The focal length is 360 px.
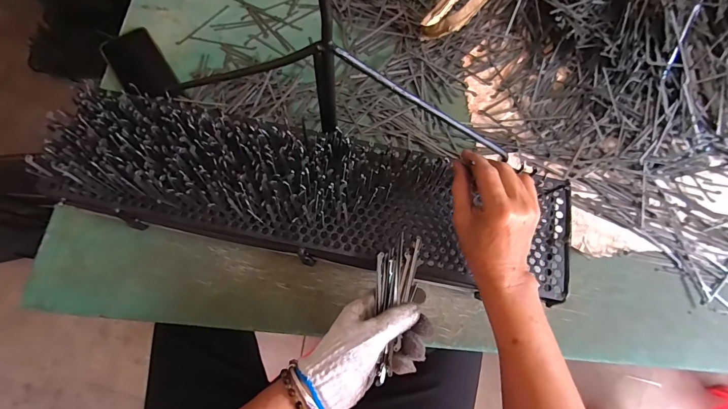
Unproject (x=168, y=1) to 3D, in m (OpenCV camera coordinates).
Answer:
(-0.329, -0.341, 0.600)

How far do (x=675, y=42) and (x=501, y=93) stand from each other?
261 mm

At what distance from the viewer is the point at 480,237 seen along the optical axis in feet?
1.04

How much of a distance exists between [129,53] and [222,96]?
0.17 metres

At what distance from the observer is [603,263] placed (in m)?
0.48

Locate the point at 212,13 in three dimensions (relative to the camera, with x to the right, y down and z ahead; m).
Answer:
(-0.252, -0.318, 0.594)

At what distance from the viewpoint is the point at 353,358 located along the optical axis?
1.027ft

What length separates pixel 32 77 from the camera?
1252 mm

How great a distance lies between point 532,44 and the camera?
592mm

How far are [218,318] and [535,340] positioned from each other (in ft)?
1.19

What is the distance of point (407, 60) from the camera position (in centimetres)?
57.2

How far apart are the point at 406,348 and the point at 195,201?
0.921ft

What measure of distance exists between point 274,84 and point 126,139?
0.23m

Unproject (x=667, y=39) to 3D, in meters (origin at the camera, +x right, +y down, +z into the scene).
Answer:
(0.454, -0.247, 0.533)

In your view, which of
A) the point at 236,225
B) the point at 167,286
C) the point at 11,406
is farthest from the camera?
the point at 11,406

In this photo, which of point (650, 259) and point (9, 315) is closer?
point (650, 259)

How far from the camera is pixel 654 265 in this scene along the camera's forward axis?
0.49 m

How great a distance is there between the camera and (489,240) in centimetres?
31.3

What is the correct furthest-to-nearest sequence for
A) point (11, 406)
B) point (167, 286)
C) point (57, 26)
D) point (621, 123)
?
point (57, 26)
point (11, 406)
point (621, 123)
point (167, 286)

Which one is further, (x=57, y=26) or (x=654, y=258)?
(x=57, y=26)

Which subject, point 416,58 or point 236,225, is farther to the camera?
point 416,58

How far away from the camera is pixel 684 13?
536 mm

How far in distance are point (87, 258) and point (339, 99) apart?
409 millimetres
